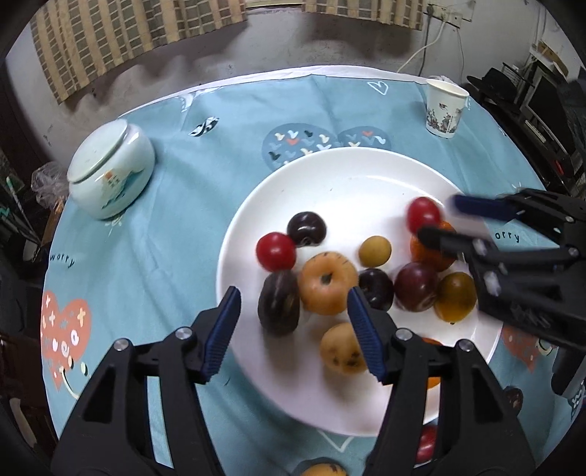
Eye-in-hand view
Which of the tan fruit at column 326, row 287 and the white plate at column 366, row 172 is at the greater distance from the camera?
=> white plate
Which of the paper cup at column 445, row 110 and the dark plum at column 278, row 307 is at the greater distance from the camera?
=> paper cup
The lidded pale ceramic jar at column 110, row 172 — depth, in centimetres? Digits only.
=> 18.1
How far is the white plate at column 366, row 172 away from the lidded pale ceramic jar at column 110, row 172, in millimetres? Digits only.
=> 280
